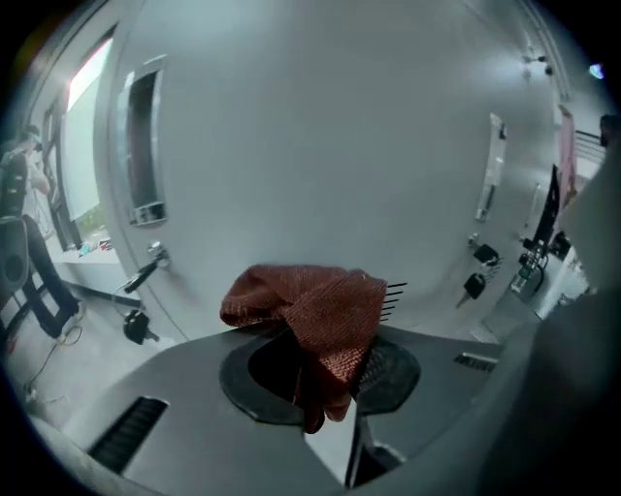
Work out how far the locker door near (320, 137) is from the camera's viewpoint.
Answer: 6.3cm
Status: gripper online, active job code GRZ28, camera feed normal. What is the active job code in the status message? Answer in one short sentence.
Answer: The active job code is GRZ28.
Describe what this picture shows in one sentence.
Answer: A wide-angle gripper view shows a reddish-brown cloth in front of pale grey cabinet doors with keys hanging from their locks, and a person standing near a window on the left.
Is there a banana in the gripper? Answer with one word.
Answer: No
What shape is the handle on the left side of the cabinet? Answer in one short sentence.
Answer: It is a tall, narrow rectangle.
